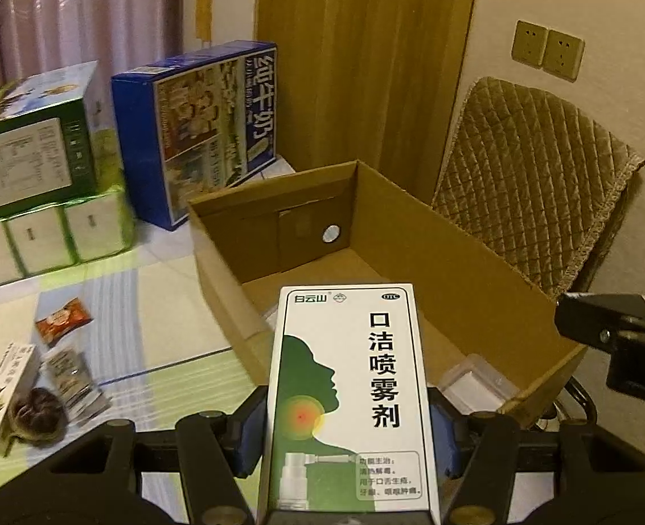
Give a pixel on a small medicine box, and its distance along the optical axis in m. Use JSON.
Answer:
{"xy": [5, 395], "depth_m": 0.322}

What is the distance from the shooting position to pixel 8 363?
351 millimetres

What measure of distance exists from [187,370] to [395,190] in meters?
0.290

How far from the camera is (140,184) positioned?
1.863ft

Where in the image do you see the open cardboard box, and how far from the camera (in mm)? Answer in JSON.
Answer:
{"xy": [486, 267], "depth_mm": 374}

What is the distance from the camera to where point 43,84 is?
0.488m

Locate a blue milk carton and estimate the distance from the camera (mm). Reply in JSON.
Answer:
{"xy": [207, 125], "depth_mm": 581}

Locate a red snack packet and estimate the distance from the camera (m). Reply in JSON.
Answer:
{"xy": [65, 318], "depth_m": 0.425}

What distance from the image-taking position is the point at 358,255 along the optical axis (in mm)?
563

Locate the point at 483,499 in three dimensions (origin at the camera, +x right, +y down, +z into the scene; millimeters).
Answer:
(27, 40, 61)

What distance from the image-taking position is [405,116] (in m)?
0.924

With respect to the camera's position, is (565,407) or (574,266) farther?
(574,266)

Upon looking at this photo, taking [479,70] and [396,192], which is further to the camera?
[479,70]

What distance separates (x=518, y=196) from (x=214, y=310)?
63.1 centimetres

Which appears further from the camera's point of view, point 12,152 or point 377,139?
point 377,139

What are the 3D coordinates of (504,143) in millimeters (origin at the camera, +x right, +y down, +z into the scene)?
(365, -247, 788)

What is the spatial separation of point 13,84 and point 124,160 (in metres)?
0.276

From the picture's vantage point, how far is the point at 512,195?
2.593 ft

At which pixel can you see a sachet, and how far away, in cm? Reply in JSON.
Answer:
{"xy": [76, 381], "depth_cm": 35.3}

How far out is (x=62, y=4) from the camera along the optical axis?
99.4cm

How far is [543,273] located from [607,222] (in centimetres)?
16.2

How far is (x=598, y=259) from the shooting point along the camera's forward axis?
688 mm

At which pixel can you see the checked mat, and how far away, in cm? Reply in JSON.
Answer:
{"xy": [144, 318], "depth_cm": 45.5}
